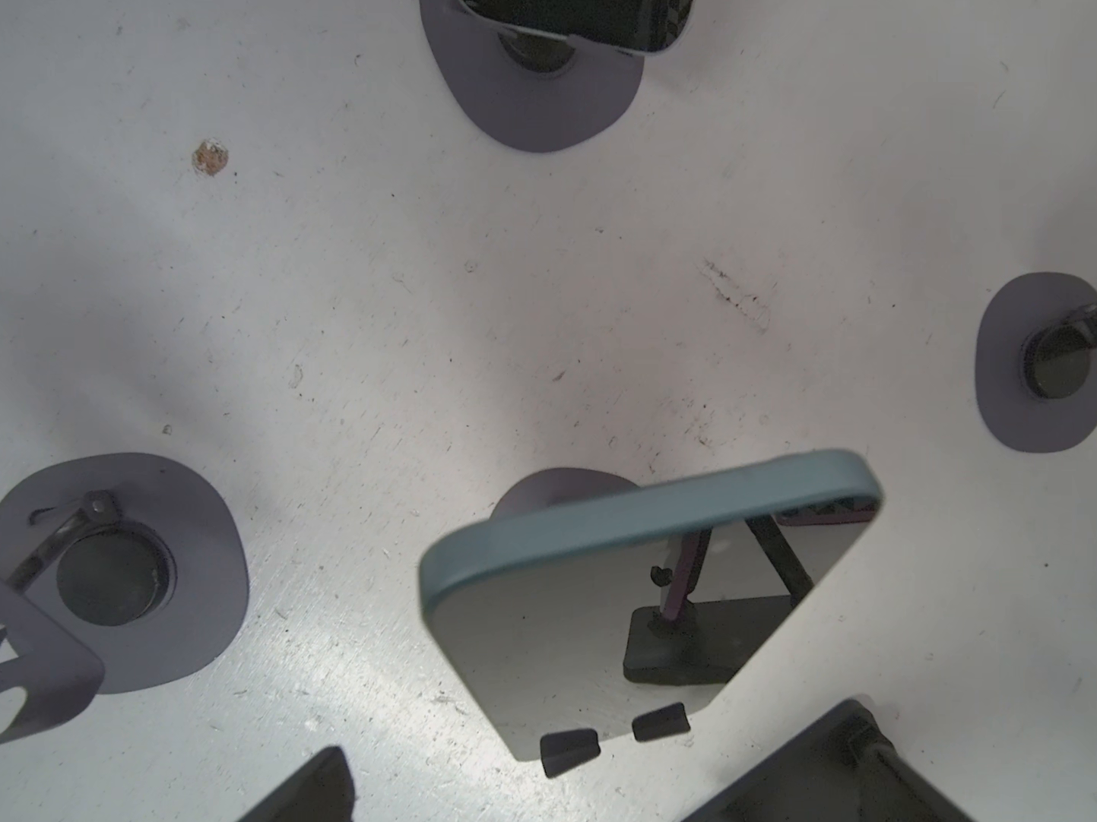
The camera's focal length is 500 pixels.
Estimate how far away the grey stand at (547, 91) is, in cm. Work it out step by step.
Actual size ≈ 7.5 cm
Endpoints: (430, 47), (618, 118)
Size in pixels = sqrt((618 - 430)^2 + (118 - 47)^2) = 201 px
Depth = focal length * actual size / size in pixels = 500 * 7.5 / 201 = 18.7 cm
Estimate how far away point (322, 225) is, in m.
0.192
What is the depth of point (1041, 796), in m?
0.277
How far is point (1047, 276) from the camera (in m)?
0.251
